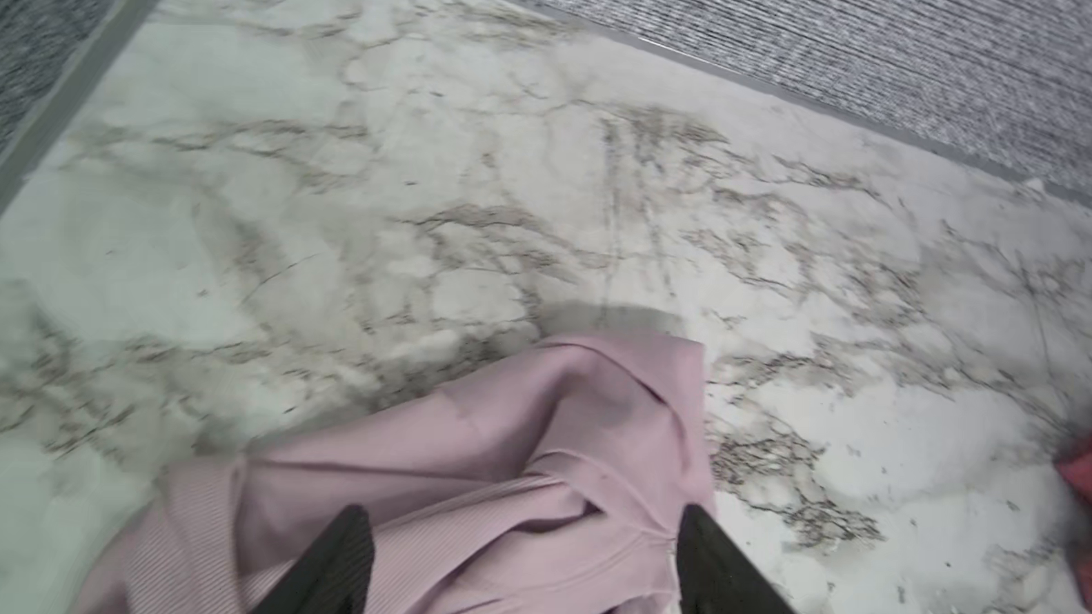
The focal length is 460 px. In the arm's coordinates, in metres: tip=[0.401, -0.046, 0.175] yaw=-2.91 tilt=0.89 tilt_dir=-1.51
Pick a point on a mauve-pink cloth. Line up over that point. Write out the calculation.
Mauve-pink cloth: pixel (525, 482)
Where the gripper would land: (453, 503)
Offset right in the image: about 0.033 m
Offset up in the image: about 0.008 m
Image right, in the arm's axes = (cos(yaw), sin(yaw)) = (cos(-2.91), sin(-2.91)) = (-0.973, -0.230)
Image up, in the arm's axes = (-sin(yaw), cos(yaw)) = (0.230, -0.973)
Move = offset right * image right + offset up * image up = 0.033 * (-0.973, -0.230) + 0.008 * (0.230, -0.973) = (-0.030, -0.015) m
Goal = tip + move = (0.401, -0.046) + (-0.030, -0.015) = (0.371, -0.061) m
Distance to move = sqrt((-0.030)^2 + (-0.015)^2) = 0.034 m
Lined up already (within 0.02 m)? 0.034 >= 0.02, so no
